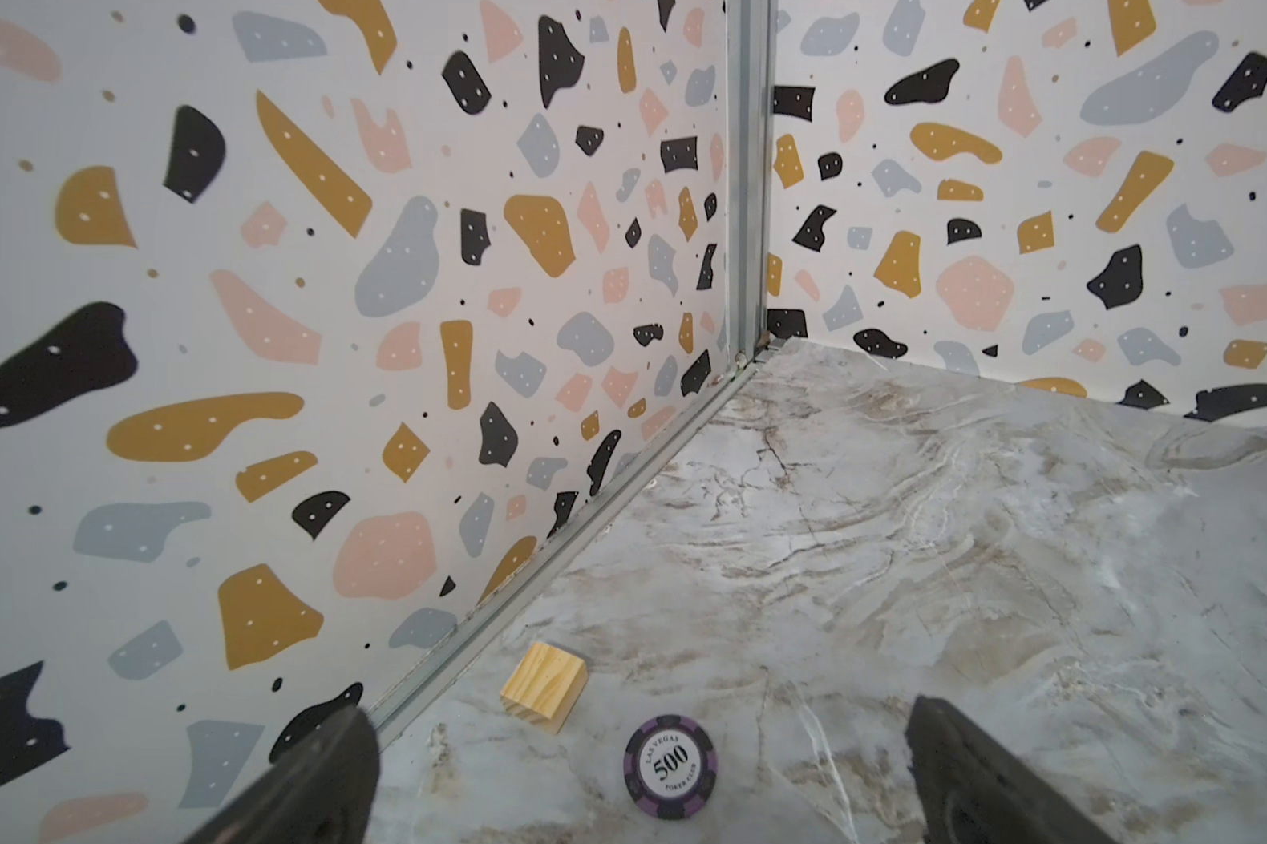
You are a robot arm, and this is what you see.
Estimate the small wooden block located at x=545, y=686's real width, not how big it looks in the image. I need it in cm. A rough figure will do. Best guess: 3 cm.
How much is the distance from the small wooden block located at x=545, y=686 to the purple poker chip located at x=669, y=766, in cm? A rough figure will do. Around 7 cm.
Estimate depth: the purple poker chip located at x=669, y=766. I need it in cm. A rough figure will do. Around 23 cm.
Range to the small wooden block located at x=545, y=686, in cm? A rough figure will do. Approximately 25 cm.
